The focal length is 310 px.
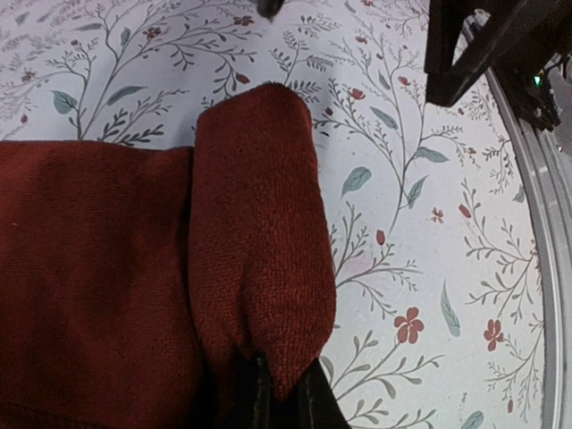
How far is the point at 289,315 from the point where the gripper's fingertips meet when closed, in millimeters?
26

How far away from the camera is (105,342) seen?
94mm

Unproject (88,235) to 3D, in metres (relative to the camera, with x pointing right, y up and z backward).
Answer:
(-0.082, -0.011, -0.110)

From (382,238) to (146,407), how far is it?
0.133 metres

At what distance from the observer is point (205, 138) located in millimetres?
115

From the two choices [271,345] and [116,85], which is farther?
[116,85]

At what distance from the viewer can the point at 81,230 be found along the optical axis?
0.362ft

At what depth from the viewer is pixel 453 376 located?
12.5 centimetres

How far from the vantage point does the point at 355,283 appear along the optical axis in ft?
0.457

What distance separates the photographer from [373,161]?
0.175 metres

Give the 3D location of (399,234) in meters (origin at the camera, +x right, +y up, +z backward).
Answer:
(0.062, -0.013, -0.156)

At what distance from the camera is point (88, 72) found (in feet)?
0.554

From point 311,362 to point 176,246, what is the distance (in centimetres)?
6.8

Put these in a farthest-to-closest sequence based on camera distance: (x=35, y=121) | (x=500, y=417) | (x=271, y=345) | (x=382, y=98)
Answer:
(x=382, y=98)
(x=35, y=121)
(x=500, y=417)
(x=271, y=345)

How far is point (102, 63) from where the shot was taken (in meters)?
0.174

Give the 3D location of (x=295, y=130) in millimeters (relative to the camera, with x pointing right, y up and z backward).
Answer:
(4, 28, -105)

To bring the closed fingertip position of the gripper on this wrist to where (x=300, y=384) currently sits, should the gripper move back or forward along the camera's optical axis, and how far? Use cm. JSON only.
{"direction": "back", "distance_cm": 2.1}

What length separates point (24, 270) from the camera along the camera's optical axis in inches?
3.87

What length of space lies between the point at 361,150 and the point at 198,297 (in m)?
0.128

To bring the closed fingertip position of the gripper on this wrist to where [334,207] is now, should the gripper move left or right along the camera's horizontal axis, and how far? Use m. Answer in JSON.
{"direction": "right", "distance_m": 0.026}

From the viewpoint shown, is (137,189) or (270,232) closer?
(270,232)

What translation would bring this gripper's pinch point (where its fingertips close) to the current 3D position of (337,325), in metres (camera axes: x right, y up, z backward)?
(0.024, 0.000, -0.035)

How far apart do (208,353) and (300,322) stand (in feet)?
0.113

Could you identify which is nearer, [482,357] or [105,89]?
[482,357]

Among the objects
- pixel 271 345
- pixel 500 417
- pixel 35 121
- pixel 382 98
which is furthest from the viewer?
pixel 382 98

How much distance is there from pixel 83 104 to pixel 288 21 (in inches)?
7.02

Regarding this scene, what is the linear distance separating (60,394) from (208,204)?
9.8 cm
